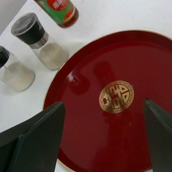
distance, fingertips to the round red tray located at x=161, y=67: 26.7 centimeters
